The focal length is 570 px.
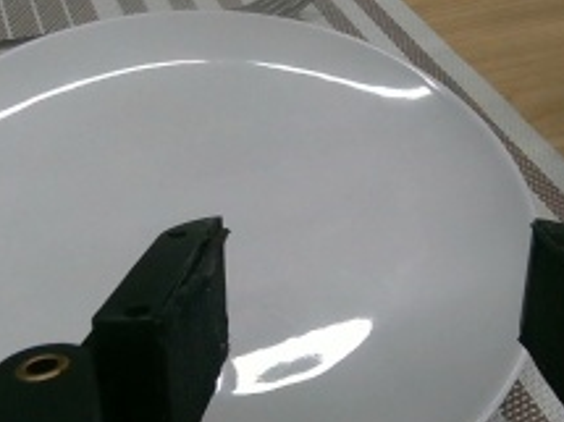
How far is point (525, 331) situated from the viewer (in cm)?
9.8

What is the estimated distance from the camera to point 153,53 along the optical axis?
0.234 meters

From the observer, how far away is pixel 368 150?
0.699 ft

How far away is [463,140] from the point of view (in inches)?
8.15

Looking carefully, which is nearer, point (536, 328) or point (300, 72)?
point (536, 328)

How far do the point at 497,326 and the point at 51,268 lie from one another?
0.130 m

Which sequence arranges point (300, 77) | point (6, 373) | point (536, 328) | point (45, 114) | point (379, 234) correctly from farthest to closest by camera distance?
point (300, 77), point (45, 114), point (379, 234), point (536, 328), point (6, 373)

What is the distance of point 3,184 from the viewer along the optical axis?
189mm

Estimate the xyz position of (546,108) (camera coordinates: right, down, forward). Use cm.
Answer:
(11.9, -4.6, 24.9)

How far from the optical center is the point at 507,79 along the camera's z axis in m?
0.261

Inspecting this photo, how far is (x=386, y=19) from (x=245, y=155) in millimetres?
129

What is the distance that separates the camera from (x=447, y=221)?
0.623 ft

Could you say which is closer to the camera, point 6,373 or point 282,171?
point 6,373

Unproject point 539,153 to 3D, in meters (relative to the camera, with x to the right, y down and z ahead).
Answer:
(0.106, -0.024, 0.228)

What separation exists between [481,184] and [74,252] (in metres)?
0.134

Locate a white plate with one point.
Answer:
[156, 224]

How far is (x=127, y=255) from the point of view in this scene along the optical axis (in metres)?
0.176

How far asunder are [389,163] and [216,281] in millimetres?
132
